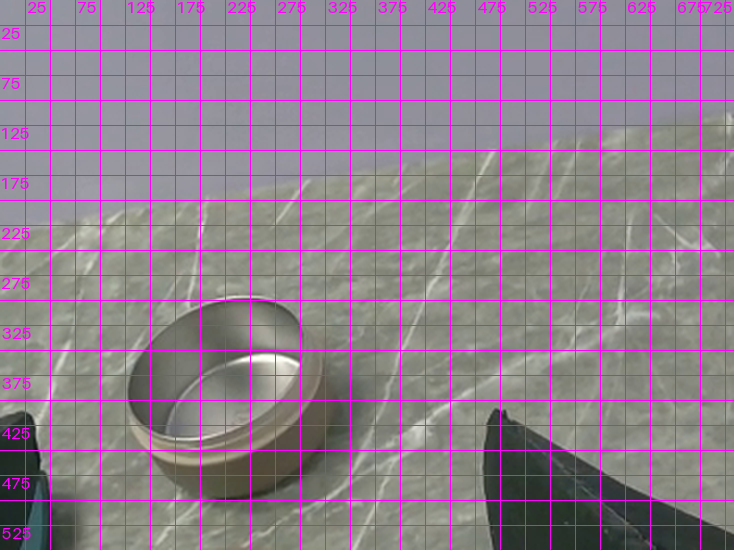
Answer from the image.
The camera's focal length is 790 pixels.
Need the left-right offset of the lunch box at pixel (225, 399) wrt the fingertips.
3.2 centimetres to the left
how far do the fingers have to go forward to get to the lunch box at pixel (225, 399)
~20.1 centimetres
